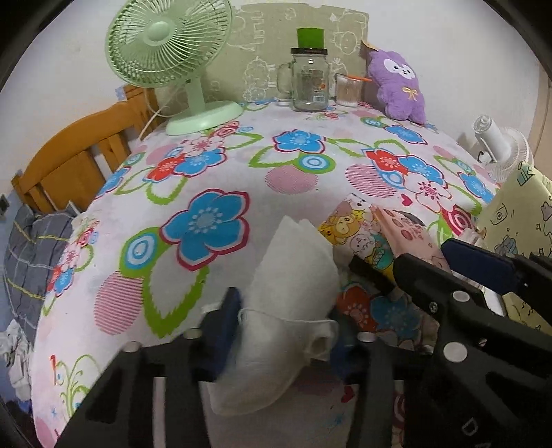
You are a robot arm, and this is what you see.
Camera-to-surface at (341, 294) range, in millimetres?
131mm
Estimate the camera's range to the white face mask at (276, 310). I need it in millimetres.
77mm
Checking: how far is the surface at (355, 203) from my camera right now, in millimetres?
149mm
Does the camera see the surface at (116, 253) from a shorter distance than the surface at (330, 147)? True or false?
true
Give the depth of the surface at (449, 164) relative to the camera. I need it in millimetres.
243mm
